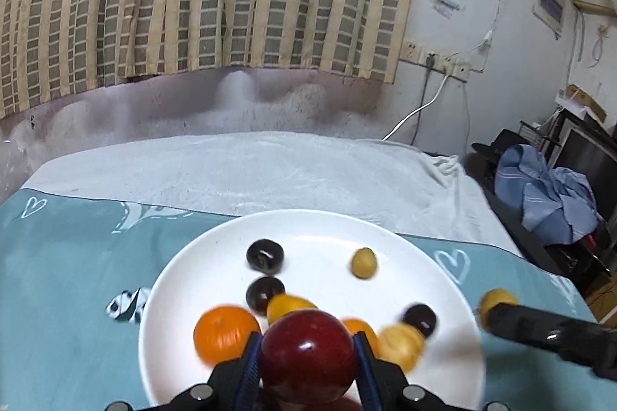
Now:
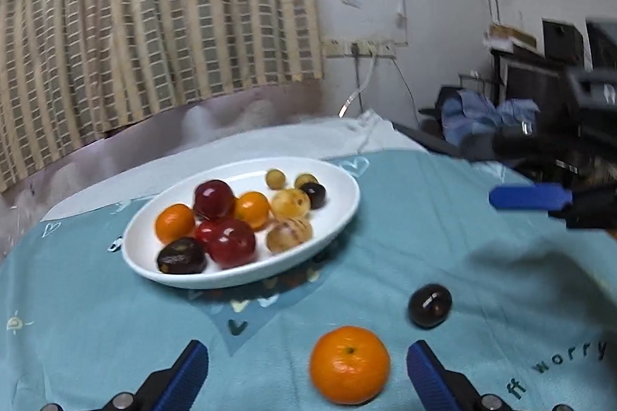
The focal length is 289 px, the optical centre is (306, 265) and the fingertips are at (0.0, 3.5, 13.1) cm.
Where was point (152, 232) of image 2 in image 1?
[186, 336]
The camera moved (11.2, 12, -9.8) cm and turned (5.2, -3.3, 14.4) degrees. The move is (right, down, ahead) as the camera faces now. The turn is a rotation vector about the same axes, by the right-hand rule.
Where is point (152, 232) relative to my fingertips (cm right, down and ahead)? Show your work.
Match in image 1: (186, 336)
Lens distortion: large, but it mostly cancels out here
Corrected for the turn = (186, 336) rotated by (-5.2, 3.3, -14.4) degrees = (226, 389)
Disparity in y = 389 − 232 = 157 px
Pixels from centre = 389 − 265 = 124 px
Depth = (focal length × move down − pixels from centre × move ahead) ÷ disparity = (289 × 12 − 124 × (-9.8)) ÷ 157 = (3468 − (-1215.2)) ÷ 157 = 4683.2 ÷ 157 = 29.8 cm
Right of the camera ≈ -17.8 cm
Down from the camera ≈ -3.8 cm
Offset = (right, down, depth) − fingertips = (-17.8, -3.8, 29.8) − (0.0, 3.5, 13.1) = (-17.8, -7.3, 16.7) cm
Would closing now pinch that exact spot? no
